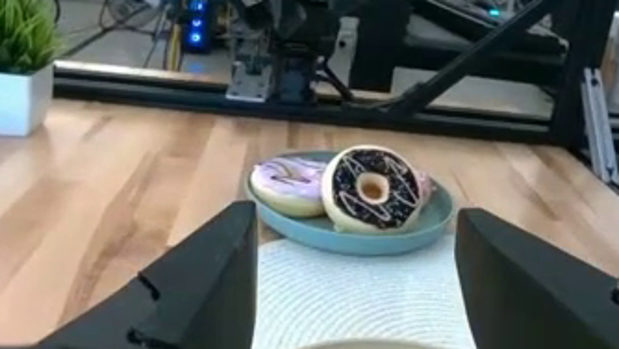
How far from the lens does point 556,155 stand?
781 mm

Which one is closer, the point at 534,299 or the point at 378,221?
the point at 534,299

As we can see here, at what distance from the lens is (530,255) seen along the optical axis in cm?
8.6

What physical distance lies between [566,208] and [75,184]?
48.7 centimetres

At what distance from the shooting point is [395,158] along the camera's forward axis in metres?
0.481

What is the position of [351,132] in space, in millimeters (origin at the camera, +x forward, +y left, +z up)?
(772, -54, 54)

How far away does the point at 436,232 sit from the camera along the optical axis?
18.74 inches

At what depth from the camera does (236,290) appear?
84 millimetres

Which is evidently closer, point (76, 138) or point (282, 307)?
point (282, 307)

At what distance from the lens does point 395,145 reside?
2.477 ft

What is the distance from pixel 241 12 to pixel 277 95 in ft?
0.398

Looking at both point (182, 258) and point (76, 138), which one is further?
point (76, 138)

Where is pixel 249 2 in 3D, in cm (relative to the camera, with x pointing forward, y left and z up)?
(72.6, 7.4, 21.1)

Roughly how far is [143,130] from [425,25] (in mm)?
823

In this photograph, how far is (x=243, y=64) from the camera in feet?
2.595

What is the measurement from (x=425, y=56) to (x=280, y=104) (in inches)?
21.17

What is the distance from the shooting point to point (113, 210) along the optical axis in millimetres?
508

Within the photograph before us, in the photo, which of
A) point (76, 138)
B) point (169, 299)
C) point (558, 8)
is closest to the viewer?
point (169, 299)

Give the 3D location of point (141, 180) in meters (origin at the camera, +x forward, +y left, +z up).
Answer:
(0.565, 0.157, -0.005)

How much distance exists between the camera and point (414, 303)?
1.332ft

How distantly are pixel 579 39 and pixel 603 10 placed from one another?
0.158 ft

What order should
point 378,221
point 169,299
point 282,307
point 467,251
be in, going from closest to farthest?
point 169,299 < point 467,251 < point 282,307 < point 378,221

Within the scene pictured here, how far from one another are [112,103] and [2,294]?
40.0 centimetres
